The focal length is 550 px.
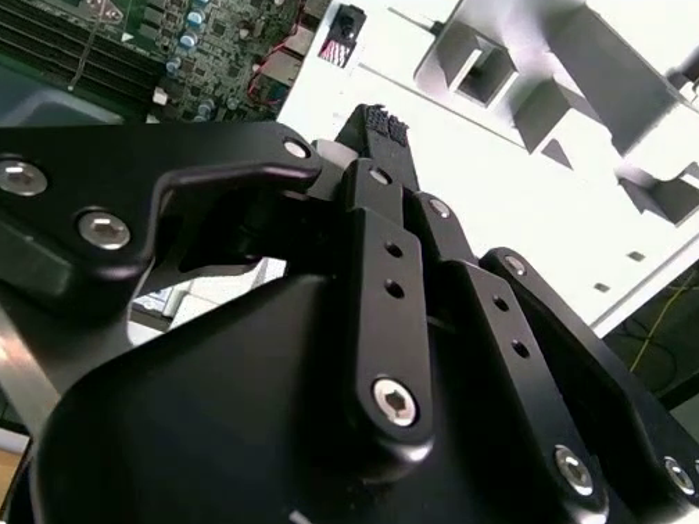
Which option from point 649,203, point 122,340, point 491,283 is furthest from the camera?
point 649,203

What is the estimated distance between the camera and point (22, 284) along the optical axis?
0.229 ft

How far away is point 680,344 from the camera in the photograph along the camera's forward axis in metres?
1.699

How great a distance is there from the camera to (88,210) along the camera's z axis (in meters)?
0.074

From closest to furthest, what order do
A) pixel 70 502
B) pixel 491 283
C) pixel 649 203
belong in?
pixel 70 502
pixel 491 283
pixel 649 203

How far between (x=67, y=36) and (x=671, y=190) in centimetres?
40.8

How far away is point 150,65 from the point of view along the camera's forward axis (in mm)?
329

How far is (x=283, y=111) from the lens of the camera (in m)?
0.190

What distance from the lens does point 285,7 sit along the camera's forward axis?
1.000ft

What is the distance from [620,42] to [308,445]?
11.08 inches

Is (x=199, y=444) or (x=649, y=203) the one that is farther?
(x=649, y=203)

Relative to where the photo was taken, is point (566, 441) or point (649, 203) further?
point (649, 203)

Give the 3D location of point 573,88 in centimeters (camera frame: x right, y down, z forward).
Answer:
(14.2, -11.0, 34.8)

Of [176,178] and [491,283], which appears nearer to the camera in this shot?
[176,178]

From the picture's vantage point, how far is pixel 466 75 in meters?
0.331

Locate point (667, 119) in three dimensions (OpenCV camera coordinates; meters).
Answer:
(0.124, -0.056, 0.216)

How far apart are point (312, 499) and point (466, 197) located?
37.0cm

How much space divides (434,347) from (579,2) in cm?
29.8

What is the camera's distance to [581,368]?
0.368 feet

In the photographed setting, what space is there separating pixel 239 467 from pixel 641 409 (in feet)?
0.257

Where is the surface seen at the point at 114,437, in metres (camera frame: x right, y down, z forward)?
(-0.024, 0.018, 0.056)

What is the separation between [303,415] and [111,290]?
0.097 feet

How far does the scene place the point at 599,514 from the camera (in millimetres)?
73
